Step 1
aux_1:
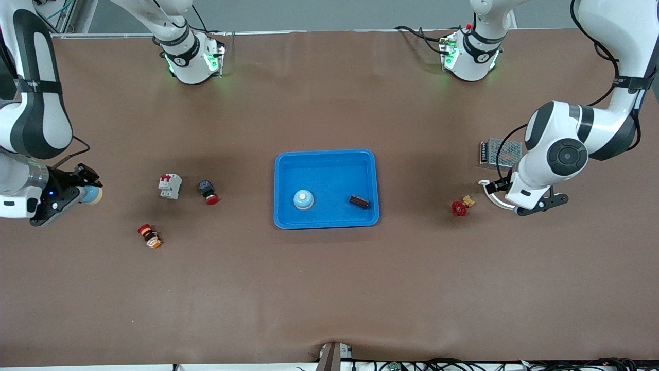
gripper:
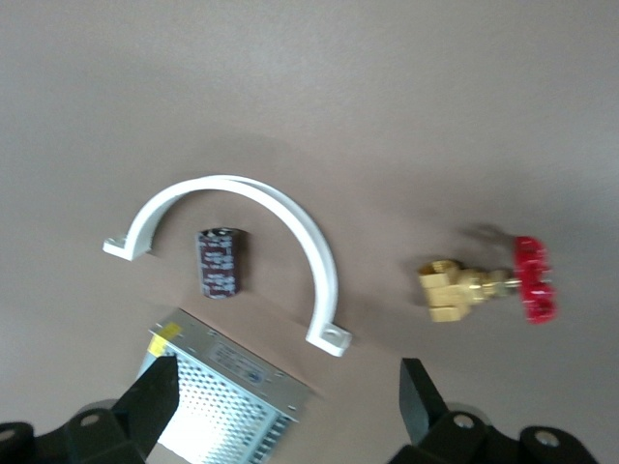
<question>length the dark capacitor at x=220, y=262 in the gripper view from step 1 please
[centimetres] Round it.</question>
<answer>5cm</answer>
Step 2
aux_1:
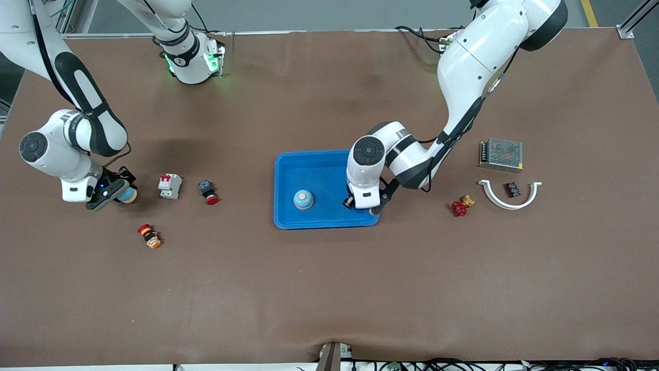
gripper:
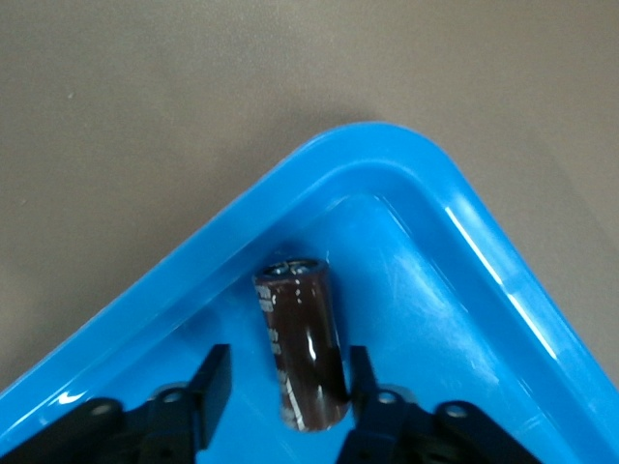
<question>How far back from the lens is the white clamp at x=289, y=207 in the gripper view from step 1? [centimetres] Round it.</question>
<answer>25cm</answer>
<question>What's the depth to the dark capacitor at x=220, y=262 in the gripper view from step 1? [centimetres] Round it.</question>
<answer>26cm</answer>
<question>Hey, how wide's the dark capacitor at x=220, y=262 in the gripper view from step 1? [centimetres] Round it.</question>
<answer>3cm</answer>
